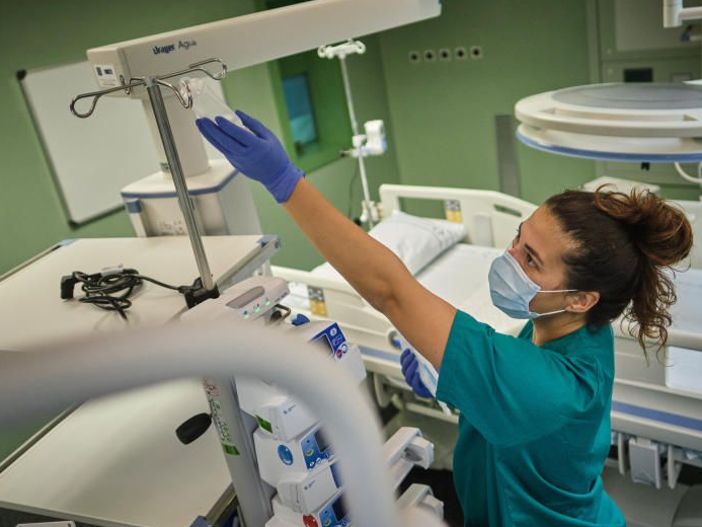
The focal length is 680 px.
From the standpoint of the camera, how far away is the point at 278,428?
4.26ft

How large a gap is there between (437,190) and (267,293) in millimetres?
2155

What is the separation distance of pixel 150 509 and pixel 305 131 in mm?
3346

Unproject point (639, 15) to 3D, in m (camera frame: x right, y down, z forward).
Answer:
(1.63, -1.40, 3.74)

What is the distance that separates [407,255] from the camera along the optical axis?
3.05 metres

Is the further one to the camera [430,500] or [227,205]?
[227,205]

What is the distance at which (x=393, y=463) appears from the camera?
4.97 ft

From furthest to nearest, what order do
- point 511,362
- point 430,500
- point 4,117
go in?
point 4,117
point 430,500
point 511,362

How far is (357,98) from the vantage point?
4.75 metres

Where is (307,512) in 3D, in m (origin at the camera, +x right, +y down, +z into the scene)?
(-0.08, 0.49, 1.35)

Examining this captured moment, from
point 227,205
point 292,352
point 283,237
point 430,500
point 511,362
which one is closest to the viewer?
point 292,352

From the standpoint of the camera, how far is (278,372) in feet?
1.47

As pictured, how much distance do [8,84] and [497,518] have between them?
262cm

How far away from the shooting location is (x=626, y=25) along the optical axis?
381cm

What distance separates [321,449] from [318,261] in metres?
3.36

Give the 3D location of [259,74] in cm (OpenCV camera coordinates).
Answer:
(-54, -112, 405)

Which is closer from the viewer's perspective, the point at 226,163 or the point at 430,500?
the point at 430,500

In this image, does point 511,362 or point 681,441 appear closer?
point 511,362

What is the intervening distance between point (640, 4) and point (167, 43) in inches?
127

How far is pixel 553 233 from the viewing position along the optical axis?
1286 millimetres

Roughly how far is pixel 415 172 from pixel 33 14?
2901 millimetres

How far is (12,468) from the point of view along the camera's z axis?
6.02 feet

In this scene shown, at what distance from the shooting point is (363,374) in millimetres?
1468
